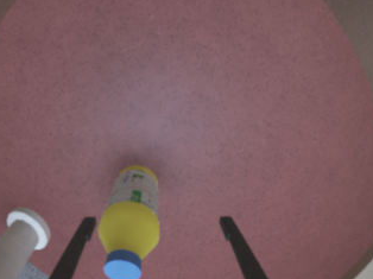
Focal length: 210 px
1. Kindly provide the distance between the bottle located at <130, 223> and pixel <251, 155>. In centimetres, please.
My estimate is 20.7 centimetres.
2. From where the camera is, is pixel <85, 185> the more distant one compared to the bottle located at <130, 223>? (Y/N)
Y
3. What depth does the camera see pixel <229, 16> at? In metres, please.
About 0.247 metres.
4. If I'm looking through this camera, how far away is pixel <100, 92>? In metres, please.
The camera is 0.249 metres from pixel <100, 92>.
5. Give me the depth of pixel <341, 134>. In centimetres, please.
Roughly 32.5 centimetres.
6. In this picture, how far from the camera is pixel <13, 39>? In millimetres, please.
I'd say 204 millimetres.
